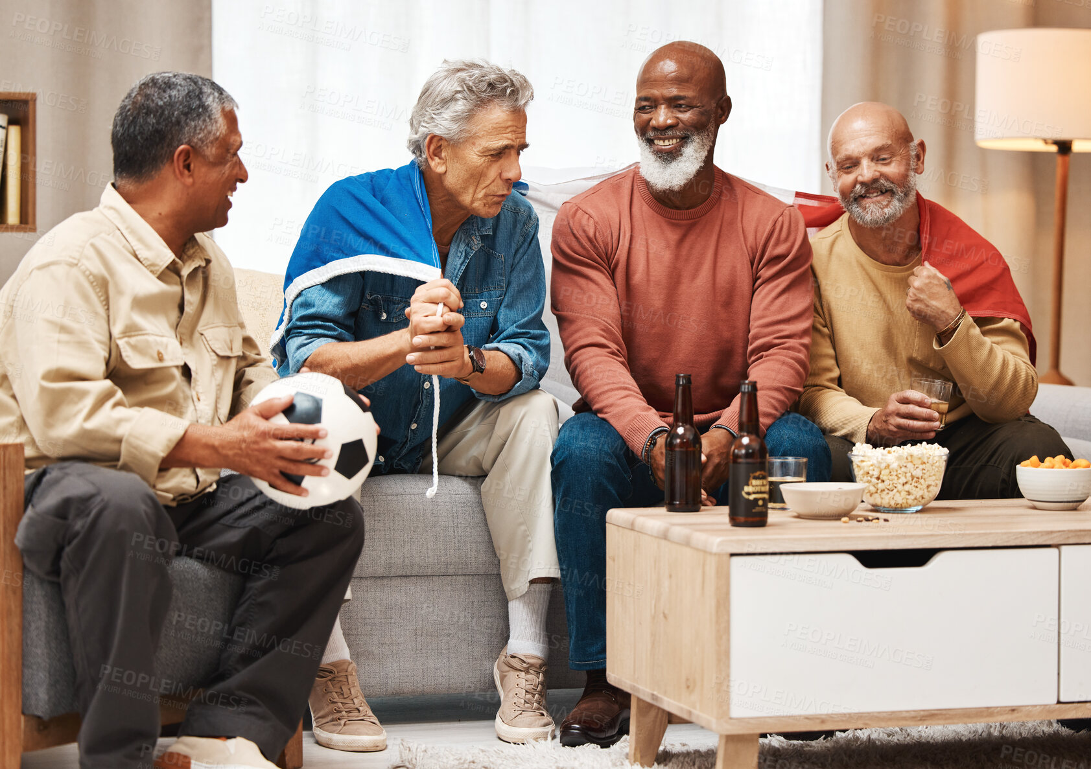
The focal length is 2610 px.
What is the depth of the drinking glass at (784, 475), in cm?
427.5
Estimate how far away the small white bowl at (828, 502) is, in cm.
417.8
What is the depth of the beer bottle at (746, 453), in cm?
408.0
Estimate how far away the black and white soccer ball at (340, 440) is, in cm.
402.9
